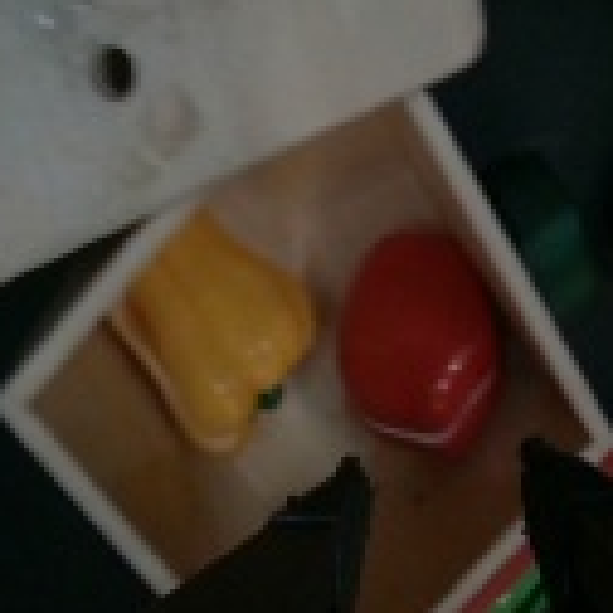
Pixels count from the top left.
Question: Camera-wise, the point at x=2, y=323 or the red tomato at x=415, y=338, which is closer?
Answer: The red tomato at x=415, y=338.

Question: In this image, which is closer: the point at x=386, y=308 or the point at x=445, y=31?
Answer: The point at x=445, y=31.

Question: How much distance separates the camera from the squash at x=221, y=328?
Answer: About 24 cm.

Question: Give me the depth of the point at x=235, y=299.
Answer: About 24 cm.

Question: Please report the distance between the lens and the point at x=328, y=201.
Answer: About 27 cm.

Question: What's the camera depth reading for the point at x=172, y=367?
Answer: About 24 cm.

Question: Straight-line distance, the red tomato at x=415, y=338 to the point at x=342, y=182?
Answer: About 6 cm.

